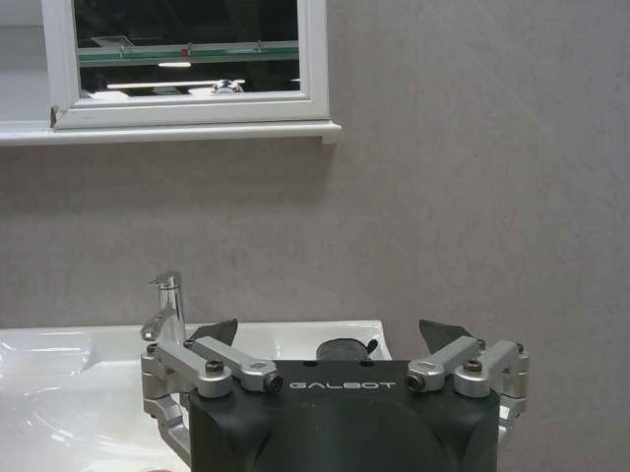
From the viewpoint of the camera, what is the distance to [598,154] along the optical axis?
77.4 centimetres

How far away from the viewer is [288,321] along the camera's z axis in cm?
80.5

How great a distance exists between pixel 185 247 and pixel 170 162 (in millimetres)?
174

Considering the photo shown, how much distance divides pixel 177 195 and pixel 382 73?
1.566 feet

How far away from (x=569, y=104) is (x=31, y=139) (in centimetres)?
101.0

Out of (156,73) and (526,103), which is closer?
(156,73)

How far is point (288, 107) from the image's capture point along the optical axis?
0.653 meters

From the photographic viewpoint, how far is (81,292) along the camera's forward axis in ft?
2.618

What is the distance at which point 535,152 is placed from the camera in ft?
2.540

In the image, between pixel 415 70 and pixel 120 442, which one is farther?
pixel 415 70

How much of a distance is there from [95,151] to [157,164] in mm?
127

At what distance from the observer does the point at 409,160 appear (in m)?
0.775

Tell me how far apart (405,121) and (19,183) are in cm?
79.3

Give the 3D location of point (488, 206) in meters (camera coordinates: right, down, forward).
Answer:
(0.364, -0.067, 0.784)

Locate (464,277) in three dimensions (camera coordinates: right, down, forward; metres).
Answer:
(0.320, 0.082, 0.800)

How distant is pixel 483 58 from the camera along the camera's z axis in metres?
0.757

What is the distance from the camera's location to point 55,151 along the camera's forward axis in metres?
0.771

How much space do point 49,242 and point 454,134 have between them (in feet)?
2.812

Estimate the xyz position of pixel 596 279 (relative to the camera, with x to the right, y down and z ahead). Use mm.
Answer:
(597, 86, 798)

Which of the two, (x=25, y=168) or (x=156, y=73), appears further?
(x=25, y=168)

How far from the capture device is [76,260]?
79.1 cm
